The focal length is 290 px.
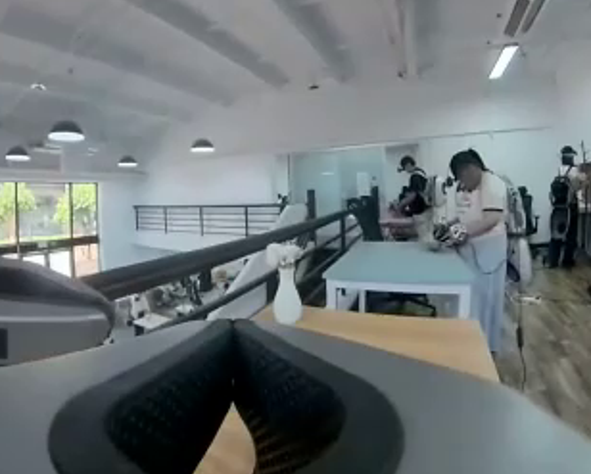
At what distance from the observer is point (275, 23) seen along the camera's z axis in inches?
133.38

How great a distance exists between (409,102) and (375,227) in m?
3.159

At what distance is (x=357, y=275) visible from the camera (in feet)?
5.888

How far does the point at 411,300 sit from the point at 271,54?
167.58 inches

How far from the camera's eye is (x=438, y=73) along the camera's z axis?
15.795 feet

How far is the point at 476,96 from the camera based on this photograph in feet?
15.116

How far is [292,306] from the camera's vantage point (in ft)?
3.663

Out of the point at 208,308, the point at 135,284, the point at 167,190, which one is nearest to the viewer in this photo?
the point at 135,284

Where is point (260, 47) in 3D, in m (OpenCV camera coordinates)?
(-0.481, -3.079, 4.065)

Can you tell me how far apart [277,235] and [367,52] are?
4254 mm

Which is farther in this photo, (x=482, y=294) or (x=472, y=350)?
(x=482, y=294)

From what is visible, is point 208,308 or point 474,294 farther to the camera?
point 474,294

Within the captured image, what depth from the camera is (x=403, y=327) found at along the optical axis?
1055mm

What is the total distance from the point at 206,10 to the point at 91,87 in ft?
9.687

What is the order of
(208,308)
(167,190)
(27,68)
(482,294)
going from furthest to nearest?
(167,190), (27,68), (482,294), (208,308)

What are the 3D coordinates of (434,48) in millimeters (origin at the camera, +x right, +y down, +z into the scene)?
(2432, -2909, 4047)

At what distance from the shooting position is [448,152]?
16.871ft

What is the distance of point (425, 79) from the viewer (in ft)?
16.236

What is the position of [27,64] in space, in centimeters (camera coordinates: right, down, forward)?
(-423.8, -261.8, 284.3)

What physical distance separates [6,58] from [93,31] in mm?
1638

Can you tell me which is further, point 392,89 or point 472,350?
point 392,89

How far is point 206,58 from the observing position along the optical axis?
414.8 cm

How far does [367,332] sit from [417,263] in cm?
107.2
